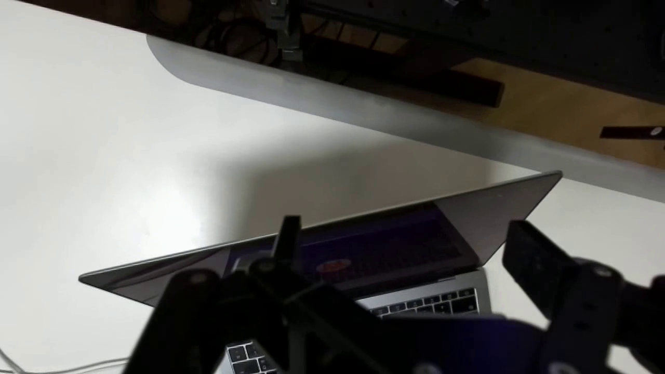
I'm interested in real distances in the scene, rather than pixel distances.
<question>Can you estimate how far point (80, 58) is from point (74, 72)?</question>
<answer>Best guess: 0.015 m.</answer>
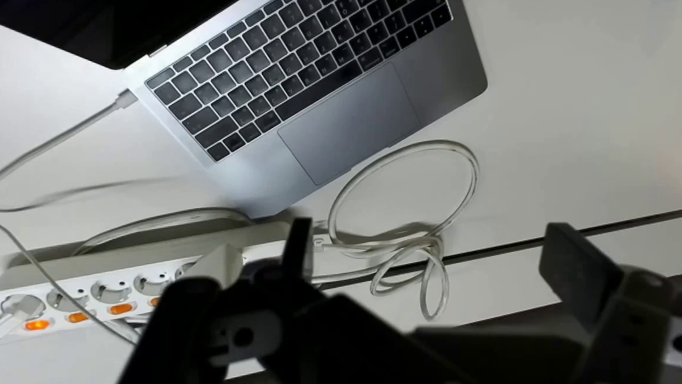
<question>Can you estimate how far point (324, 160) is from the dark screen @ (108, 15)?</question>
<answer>Best guess: 0.237 m.</answer>
